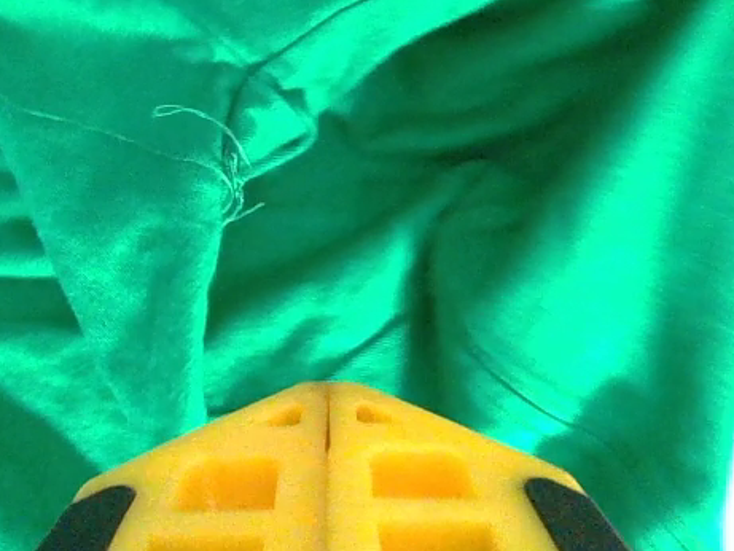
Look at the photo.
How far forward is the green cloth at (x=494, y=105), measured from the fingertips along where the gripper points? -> 10.7 centimetres along the approach axis.
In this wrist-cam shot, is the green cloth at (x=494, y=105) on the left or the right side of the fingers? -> My answer: right.
